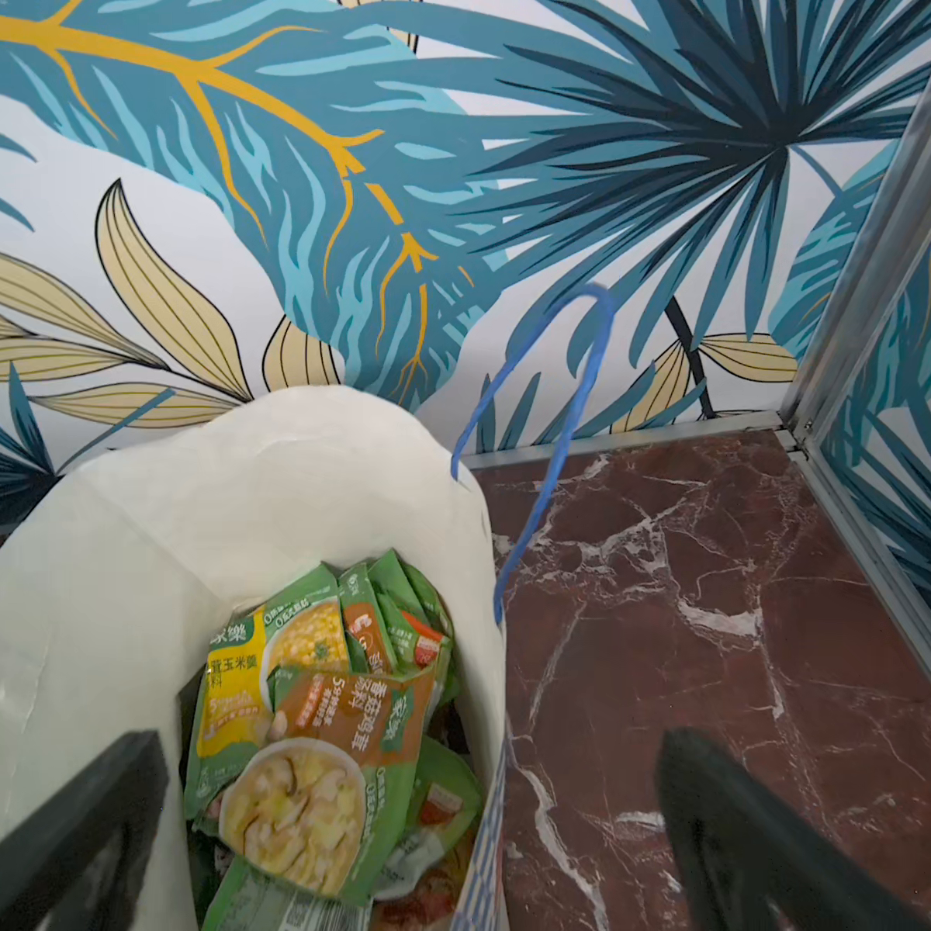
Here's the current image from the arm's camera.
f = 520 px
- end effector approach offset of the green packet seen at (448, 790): 144 mm
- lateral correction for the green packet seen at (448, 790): right
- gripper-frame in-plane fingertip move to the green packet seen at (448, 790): 24 mm to the right and 231 mm down
